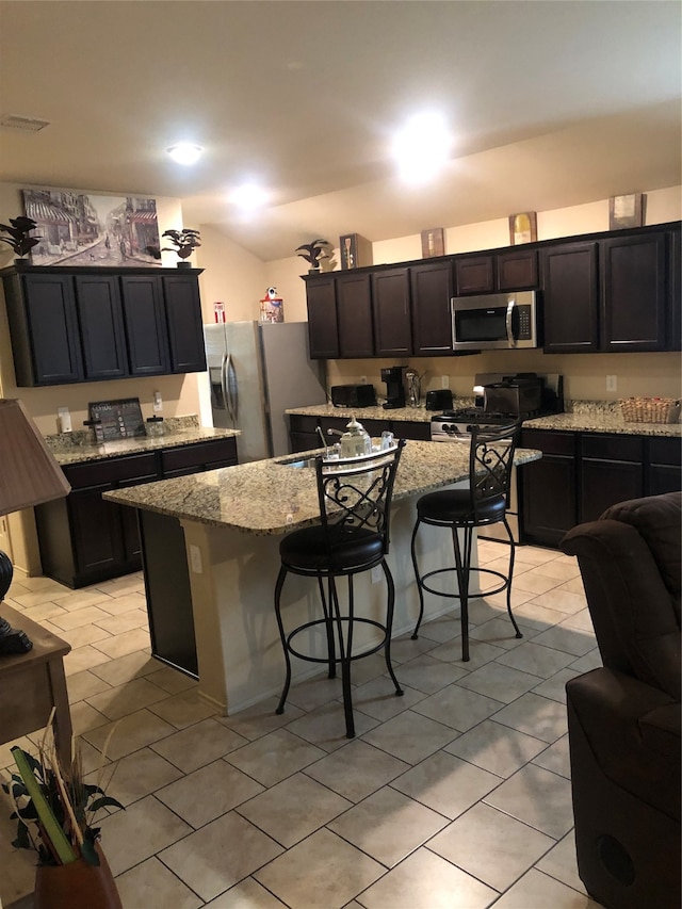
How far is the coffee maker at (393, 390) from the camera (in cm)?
642.2
